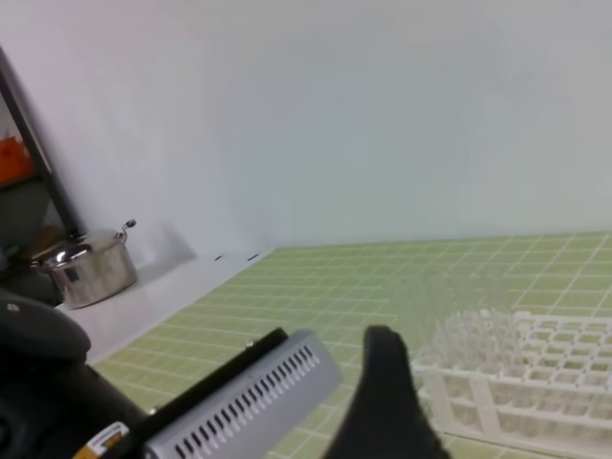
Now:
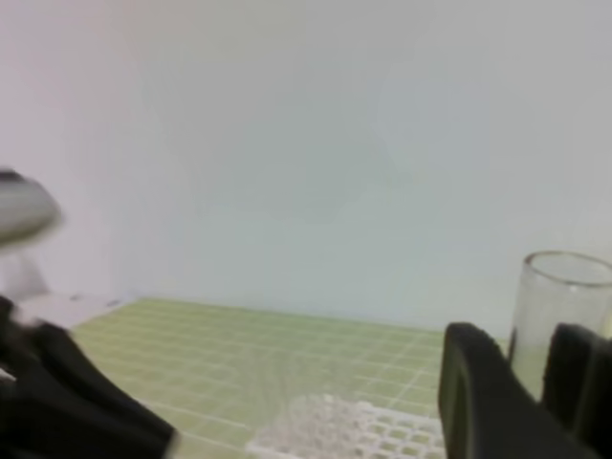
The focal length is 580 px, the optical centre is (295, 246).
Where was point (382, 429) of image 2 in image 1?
[547, 335]
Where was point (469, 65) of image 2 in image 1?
out of view
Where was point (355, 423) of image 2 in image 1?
[517, 332]
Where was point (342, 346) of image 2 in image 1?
[487, 263]
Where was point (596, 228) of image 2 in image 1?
out of view
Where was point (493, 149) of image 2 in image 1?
out of view
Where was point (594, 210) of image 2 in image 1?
out of view
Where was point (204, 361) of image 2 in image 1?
[349, 297]
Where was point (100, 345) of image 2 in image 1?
[251, 296]
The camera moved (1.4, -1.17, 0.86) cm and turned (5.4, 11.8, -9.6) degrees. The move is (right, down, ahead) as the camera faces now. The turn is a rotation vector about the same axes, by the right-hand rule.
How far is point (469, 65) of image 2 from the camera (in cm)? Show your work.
Match in image 1: out of view, so can't triangulate
Estimated depth: about 71.0 cm
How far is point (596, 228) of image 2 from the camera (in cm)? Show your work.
Match in image 1: out of view, so can't triangulate
Estimated depth: about 70.7 cm
